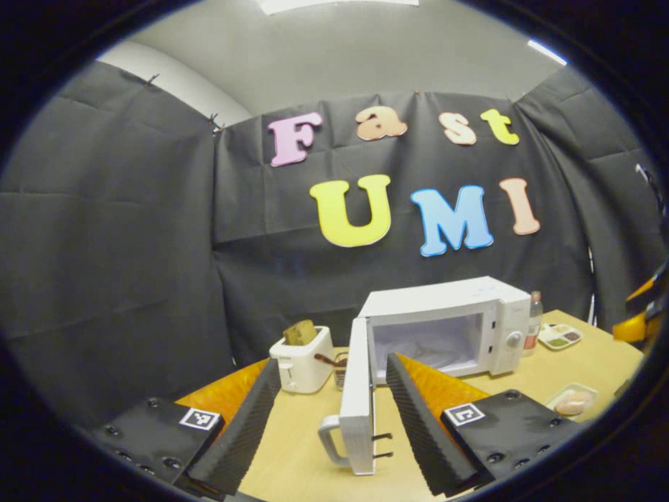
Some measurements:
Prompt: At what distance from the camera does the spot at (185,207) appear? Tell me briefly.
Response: Somewhere near 80.8 centimetres.

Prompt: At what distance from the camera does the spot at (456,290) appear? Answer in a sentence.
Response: I'd say 57.4 centimetres.

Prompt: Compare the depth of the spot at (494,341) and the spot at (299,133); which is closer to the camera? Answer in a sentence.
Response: I'd say the spot at (494,341).

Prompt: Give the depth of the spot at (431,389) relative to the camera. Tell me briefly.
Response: 8.9 centimetres, roughly.

